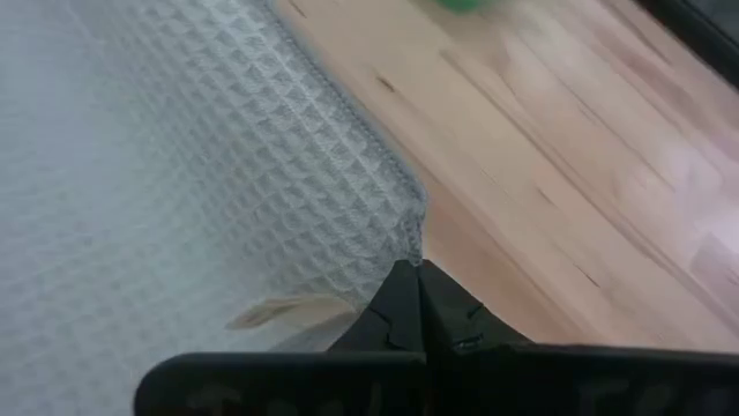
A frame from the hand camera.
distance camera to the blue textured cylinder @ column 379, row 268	not found
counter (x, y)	column 554, row 150
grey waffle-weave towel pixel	column 173, row 185
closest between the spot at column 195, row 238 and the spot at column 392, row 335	the spot at column 392, row 335
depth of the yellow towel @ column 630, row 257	no yellow towel in this image
